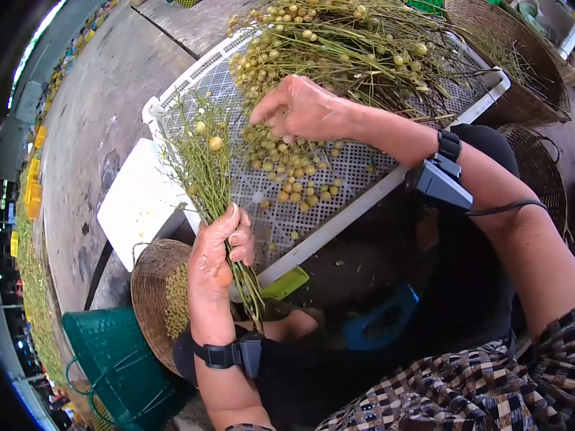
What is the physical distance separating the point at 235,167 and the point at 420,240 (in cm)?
53.3

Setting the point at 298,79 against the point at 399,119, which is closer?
the point at 399,119

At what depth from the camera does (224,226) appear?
0.861 feet

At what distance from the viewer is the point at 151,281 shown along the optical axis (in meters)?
0.790

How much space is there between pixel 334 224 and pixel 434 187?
0.672ft

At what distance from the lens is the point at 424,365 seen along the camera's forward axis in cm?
18.3

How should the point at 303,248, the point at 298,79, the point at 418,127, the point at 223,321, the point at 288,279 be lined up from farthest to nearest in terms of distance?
the point at 288,279
the point at 303,248
the point at 223,321
the point at 298,79
the point at 418,127

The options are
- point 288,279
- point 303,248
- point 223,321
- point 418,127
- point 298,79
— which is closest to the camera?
point 418,127

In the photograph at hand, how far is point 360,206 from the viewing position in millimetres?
343

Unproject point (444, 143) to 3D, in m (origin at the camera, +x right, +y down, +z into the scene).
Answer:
(0.149, -0.071, 0.164)

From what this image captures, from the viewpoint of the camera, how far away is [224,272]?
27.8 cm

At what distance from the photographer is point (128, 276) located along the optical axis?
710 millimetres

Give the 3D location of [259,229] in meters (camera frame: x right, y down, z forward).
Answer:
(-0.053, 0.026, 0.420)

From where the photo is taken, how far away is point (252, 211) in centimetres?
43.1

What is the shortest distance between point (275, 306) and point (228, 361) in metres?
0.435

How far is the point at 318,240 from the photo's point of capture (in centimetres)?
35.0

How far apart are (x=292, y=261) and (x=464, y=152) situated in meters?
0.294

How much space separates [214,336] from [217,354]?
28mm

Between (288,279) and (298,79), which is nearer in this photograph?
(298,79)

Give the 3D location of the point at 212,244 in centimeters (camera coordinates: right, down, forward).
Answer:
(-9.1, 3.4, 25.6)

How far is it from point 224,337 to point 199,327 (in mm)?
37

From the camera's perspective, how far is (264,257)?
1.354 feet
